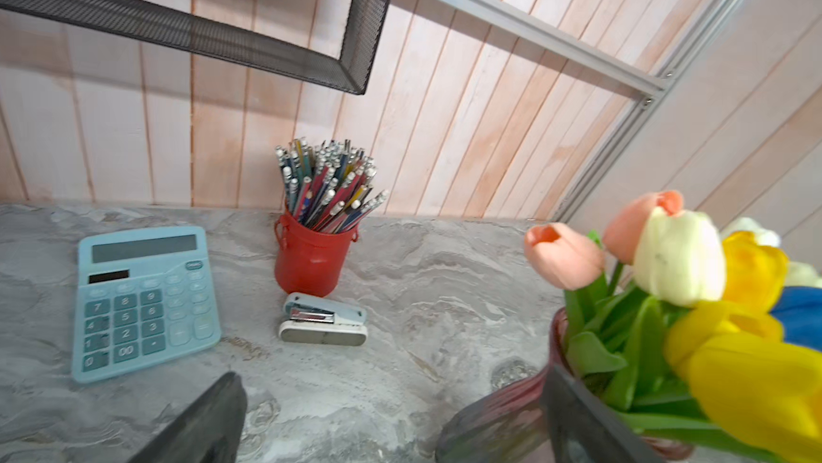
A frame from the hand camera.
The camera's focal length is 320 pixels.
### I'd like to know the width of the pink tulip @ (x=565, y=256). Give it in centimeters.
Maybe 3.1 centimeters.

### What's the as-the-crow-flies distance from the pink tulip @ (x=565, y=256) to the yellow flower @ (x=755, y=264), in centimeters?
I'd say 7.4 centimeters.

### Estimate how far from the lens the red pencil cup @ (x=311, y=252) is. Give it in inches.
It's about 15.0 inches away.

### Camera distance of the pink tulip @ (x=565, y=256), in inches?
Looks like 7.0 inches.

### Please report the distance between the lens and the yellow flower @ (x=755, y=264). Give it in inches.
Close to 5.5 inches.

